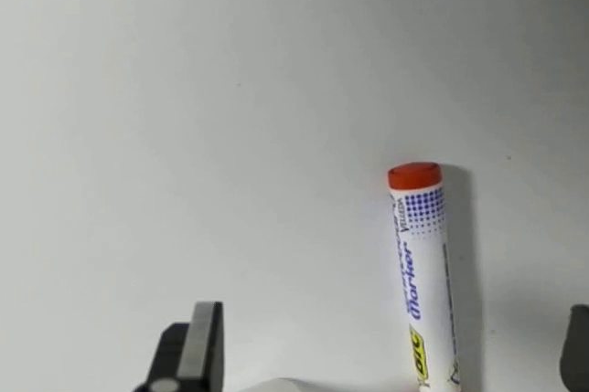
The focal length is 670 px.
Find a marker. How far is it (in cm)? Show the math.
Position in the image: (412, 179)
Endpoints: (405, 318), (451, 312)
Size in the image = √((451 − 405)² + (318 − 312)²) = 46 px
Real size ≈ 1.9 cm
Depth = focal length × real size / size in the image = 670 × 1.9 / 46 = 27.7 cm
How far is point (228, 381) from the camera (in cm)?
28.5
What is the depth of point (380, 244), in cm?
27.3
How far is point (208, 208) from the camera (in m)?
0.262
